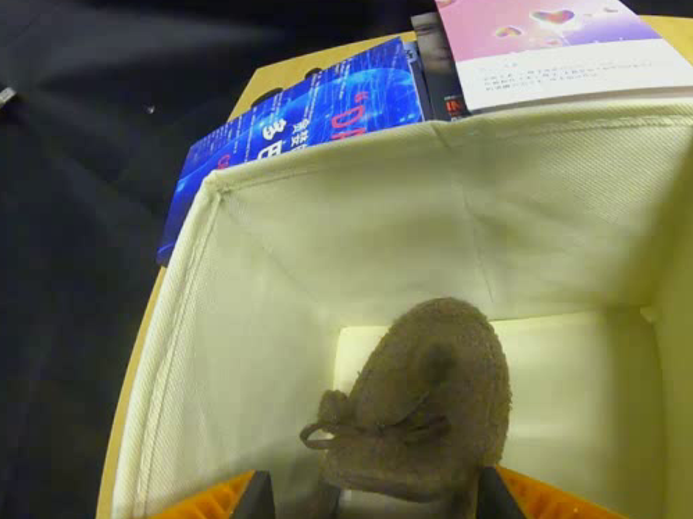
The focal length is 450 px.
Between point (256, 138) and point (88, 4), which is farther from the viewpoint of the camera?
point (88, 4)

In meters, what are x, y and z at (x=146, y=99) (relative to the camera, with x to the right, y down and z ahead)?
(-0.358, -0.334, 0.715)

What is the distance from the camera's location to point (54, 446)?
57.8cm

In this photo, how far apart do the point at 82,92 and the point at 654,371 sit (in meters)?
0.885

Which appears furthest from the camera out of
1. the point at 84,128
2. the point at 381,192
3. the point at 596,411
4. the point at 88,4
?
the point at 84,128

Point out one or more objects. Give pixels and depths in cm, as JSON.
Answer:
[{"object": "blue book", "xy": [309, 120], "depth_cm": 36.6}, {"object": "pink book", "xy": [558, 36], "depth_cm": 26.1}]

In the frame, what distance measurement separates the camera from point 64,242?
0.649 m

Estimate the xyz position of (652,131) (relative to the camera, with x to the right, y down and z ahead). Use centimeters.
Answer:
(9.9, -5.2, 12.1)

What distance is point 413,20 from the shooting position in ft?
1.369

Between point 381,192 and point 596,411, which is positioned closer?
point 381,192

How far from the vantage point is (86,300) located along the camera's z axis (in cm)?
66.9

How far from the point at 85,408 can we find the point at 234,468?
650 mm

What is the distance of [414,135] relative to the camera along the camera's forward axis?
0.476ft

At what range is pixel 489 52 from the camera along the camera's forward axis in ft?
0.904

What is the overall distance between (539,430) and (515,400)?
25mm

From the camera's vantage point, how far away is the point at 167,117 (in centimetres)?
76.4

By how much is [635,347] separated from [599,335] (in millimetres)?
23

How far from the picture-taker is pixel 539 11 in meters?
0.289
